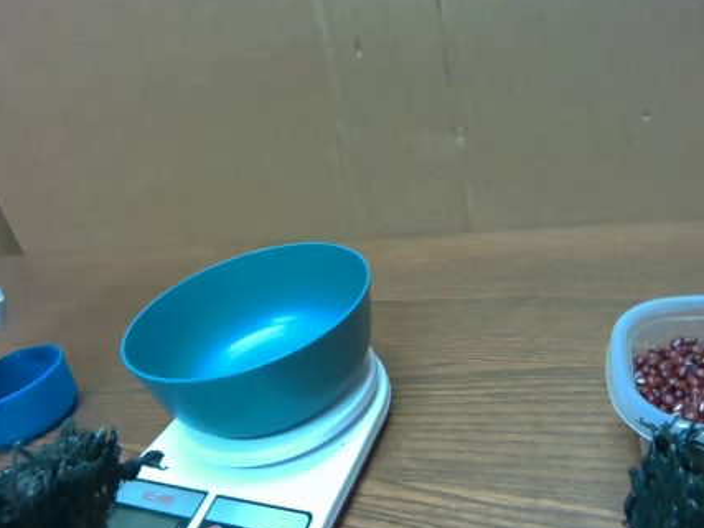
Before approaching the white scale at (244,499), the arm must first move 8 cm to the left and 18 cm down.
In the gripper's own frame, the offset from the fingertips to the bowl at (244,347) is 11 cm to the left, 16 cm down and 28 cm forward.
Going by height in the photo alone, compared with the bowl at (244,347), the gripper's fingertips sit lower.
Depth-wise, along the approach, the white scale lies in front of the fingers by 15 cm.
